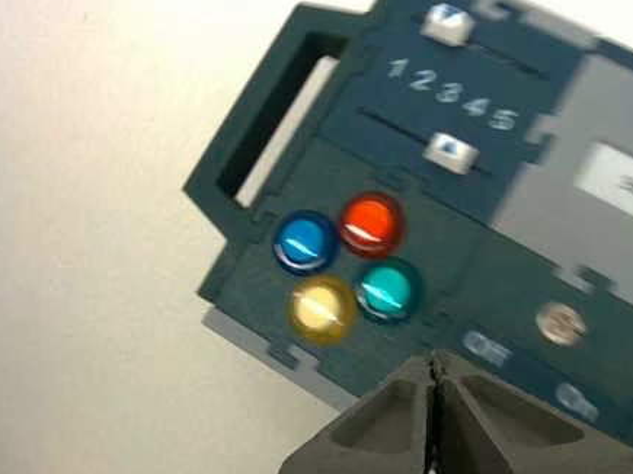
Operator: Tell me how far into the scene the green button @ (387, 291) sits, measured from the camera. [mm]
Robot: Approximately 276 millimeters.
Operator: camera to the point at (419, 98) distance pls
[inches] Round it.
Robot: Approximately 12 inches.
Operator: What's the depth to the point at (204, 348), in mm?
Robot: I'd say 396 millimeters.
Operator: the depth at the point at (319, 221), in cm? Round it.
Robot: It's about 30 centimeters away.
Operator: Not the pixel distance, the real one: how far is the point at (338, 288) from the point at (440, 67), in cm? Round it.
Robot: Close to 12 centimeters.
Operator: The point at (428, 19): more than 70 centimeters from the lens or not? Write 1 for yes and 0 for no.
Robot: 0
